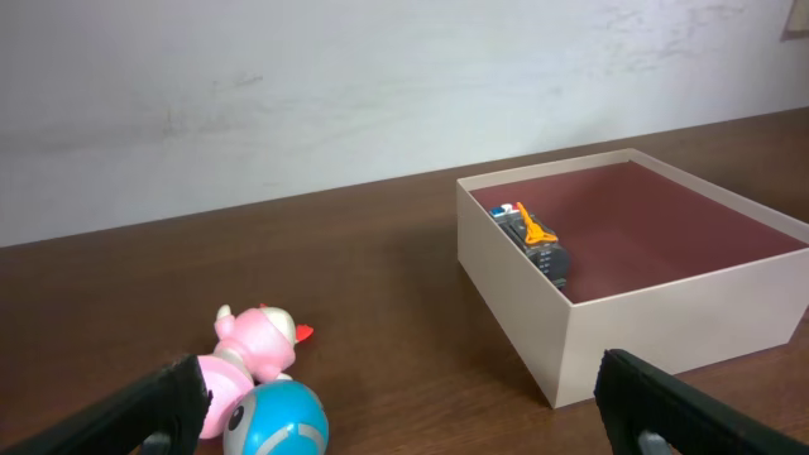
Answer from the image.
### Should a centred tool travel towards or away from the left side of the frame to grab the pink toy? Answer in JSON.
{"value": "towards"}

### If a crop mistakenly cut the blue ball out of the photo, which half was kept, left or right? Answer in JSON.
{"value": "right"}

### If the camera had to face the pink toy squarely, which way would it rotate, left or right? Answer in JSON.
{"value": "left"}

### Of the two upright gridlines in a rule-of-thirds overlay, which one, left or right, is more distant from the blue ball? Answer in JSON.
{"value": "right"}

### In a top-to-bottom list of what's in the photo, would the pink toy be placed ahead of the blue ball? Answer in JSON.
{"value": "yes"}

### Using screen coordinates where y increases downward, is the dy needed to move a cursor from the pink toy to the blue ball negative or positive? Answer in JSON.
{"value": "positive"}

